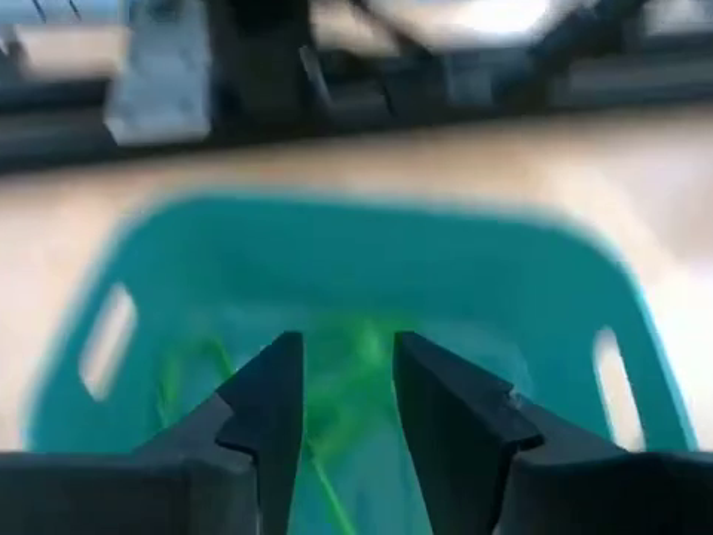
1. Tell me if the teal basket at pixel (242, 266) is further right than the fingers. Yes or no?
No
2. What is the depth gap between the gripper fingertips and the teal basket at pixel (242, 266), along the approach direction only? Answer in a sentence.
For the fingertips to be even with the teal basket at pixel (242, 266), the arm must advance 2.9 in.
